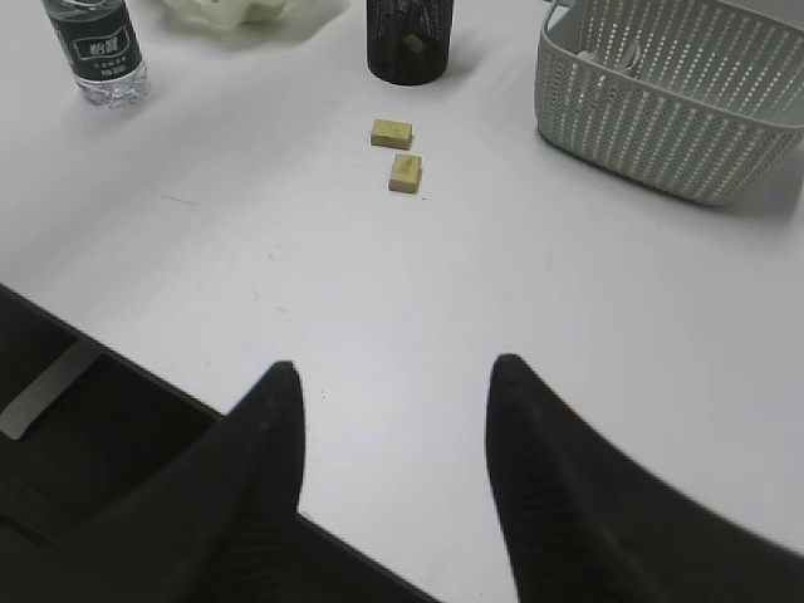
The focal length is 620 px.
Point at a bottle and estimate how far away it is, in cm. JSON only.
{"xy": [93, 28], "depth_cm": 47.7}
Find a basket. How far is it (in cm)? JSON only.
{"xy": [699, 119], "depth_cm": 42.0}
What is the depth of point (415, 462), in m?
0.346
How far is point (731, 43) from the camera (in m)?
0.512
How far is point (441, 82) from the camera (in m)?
0.572
